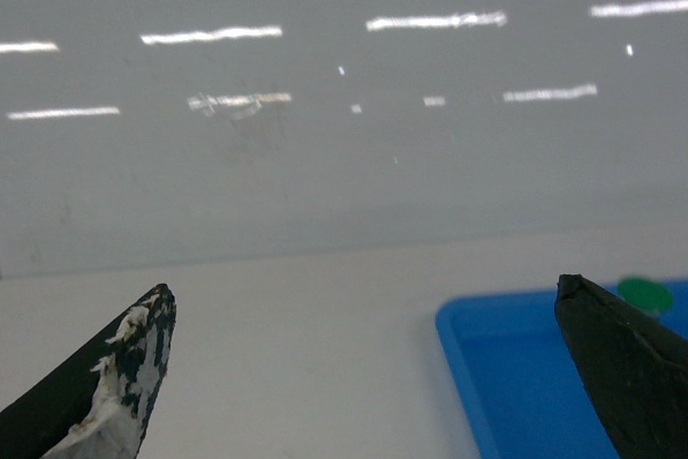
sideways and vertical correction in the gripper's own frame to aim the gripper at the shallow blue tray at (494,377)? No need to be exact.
right 13 centimetres, down 26 centimetres
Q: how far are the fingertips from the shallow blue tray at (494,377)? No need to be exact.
34 centimetres
